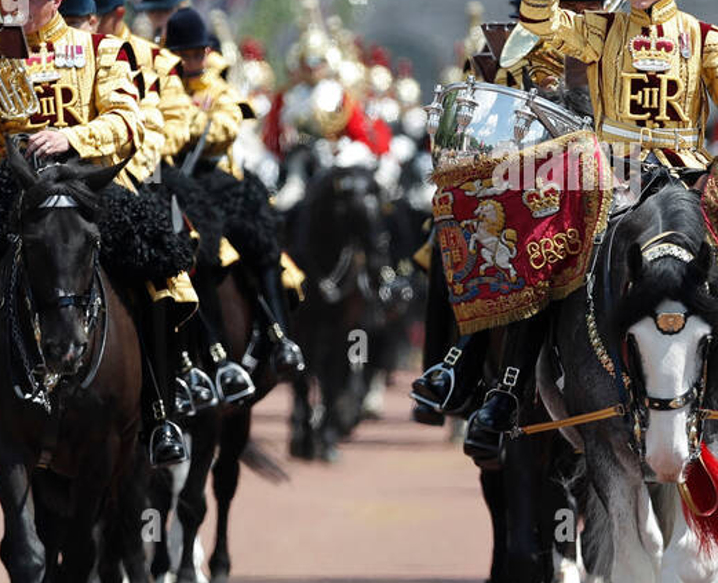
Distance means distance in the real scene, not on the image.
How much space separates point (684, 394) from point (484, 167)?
124 centimetres

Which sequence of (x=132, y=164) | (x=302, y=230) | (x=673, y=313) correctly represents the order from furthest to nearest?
(x=302, y=230) > (x=132, y=164) > (x=673, y=313)

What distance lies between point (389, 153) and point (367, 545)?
7.62 m

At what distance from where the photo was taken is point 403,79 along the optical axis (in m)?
36.9

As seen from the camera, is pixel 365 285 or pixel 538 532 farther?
pixel 365 285

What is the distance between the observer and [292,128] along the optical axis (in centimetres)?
2792

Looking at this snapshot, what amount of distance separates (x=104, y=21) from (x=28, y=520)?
11.4 feet

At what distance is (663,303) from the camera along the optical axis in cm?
1339

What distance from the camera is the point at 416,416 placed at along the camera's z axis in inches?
603

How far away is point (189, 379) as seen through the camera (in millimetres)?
16438

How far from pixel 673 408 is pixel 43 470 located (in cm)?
294

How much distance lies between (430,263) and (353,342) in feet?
38.6

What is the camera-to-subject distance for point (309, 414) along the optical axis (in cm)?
2801

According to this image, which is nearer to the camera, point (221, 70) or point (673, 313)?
point (673, 313)

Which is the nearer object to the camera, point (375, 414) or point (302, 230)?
point (302, 230)

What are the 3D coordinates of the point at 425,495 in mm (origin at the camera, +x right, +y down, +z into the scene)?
(421, 1297, 25955)

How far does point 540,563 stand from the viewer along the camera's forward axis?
1567cm

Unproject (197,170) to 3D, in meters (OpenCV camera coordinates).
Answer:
(-0.72, -0.54, 18.29)

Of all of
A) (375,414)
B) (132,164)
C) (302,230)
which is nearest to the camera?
(132,164)

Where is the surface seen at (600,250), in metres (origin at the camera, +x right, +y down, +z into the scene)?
(0.83, -0.14, 14.01)

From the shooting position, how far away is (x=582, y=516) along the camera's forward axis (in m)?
16.2

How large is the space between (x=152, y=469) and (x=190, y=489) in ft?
2.87

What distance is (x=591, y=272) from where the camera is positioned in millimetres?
14009
